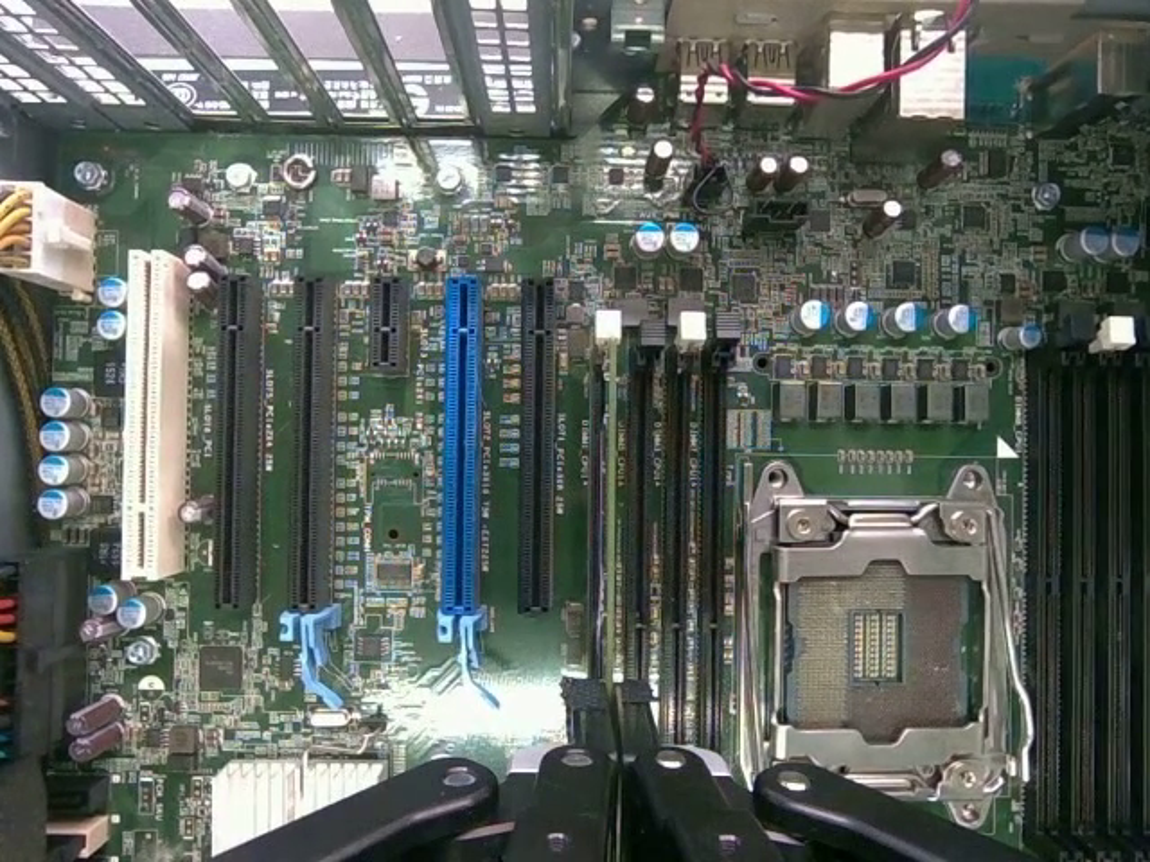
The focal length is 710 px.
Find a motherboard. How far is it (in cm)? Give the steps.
Location: (433, 435)
Endpoints: (42, 498), (1049, 484)
Span in the image = sqrt((1049 - 42)^2 + (498 - 484)^2) = 1007 px
Real span ≈ 28.1 cm
Depth = focal length * real span / span in the image = 710 * 28.1 / 1007 = 19.8 cm
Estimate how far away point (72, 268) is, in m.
0.19
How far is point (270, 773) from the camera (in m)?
0.19
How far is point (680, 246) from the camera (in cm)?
19.3
